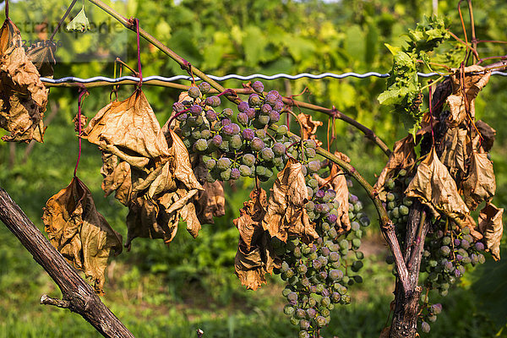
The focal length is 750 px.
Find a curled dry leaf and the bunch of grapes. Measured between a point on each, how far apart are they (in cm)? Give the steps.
Curled dry leaf: at (166, 198), depth: about 69.4 cm
Bunch of grapes: at (235, 133), depth: about 67.2 cm
Gap across the image: about 8.7 cm
Depth gap = 69.4 - 67.2 = 2.2 cm
Straight-line distance = sqrt(gap across the image^2 + depth gap^2) = sqrt(8.7^2 + 2.2^2) = 9.0 cm
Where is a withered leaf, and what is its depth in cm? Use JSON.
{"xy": [80, 231], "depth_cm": 73.3}
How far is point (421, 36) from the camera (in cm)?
75.0
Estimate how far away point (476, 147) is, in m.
0.756
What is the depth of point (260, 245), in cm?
72.6
